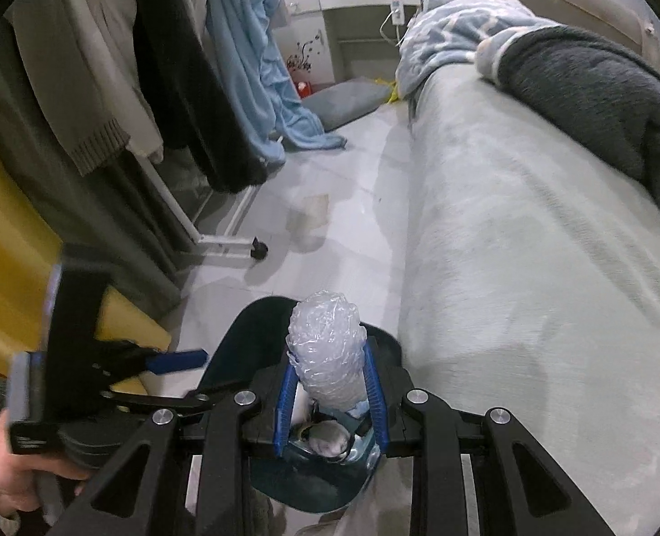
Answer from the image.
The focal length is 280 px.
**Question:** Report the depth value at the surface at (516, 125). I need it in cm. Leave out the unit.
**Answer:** 23.4

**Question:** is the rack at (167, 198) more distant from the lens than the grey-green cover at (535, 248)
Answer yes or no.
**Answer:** yes

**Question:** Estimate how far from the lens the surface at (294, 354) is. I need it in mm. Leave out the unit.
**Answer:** 100

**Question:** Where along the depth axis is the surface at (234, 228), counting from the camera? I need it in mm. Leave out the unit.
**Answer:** 840

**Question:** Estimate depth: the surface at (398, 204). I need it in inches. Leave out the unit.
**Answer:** 31.1

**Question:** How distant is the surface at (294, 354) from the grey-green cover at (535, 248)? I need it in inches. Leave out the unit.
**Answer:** 6.6

